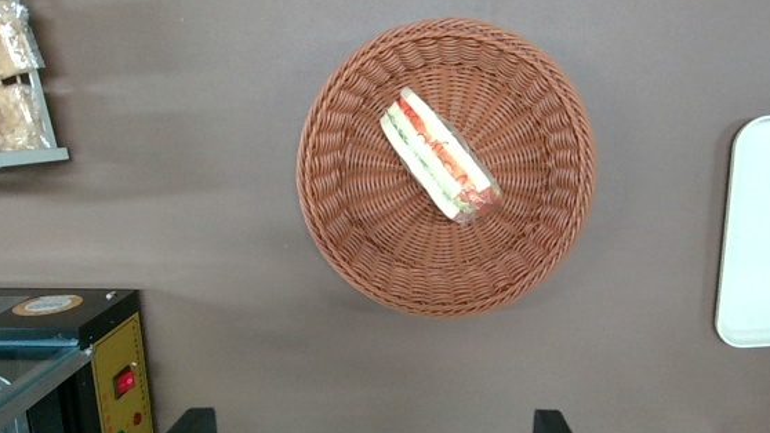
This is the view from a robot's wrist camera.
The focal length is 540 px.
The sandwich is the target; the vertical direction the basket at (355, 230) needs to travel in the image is up.
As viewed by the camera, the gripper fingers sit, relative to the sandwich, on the left.
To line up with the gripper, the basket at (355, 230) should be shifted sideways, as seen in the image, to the right.
